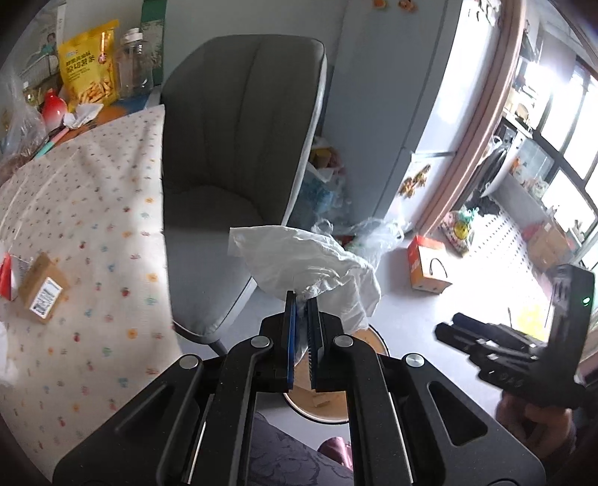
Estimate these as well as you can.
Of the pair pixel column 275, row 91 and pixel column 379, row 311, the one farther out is pixel column 379, row 311.
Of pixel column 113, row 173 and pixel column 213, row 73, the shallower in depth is pixel column 113, row 173.
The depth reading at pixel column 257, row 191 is 0.596 m.
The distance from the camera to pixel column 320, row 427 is 0.612 m.
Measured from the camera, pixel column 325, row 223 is 0.847 m away.
